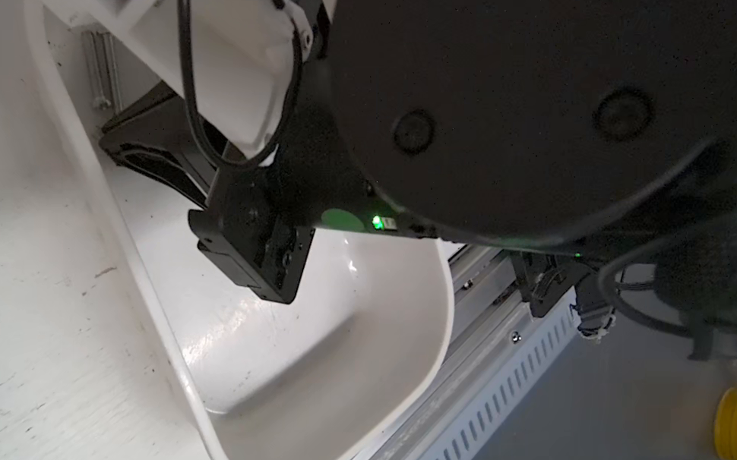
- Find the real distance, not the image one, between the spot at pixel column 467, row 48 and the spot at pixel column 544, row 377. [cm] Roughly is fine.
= 44
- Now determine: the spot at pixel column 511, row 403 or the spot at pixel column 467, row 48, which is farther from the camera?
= spot at pixel column 511, row 403
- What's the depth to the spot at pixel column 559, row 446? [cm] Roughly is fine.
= 50
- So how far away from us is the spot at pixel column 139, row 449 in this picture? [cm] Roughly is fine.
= 24
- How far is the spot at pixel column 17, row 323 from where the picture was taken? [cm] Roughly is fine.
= 20
